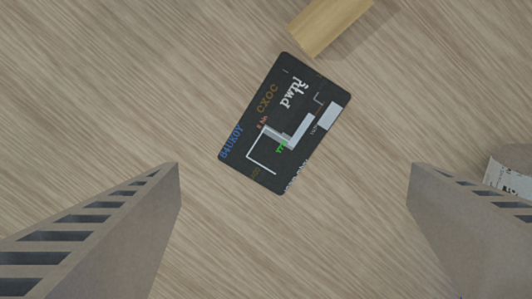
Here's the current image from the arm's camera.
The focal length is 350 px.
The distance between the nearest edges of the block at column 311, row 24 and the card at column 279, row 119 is 5 mm.
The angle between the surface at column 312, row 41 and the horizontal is 0°.
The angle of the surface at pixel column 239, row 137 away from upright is 90°.
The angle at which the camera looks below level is 72°.
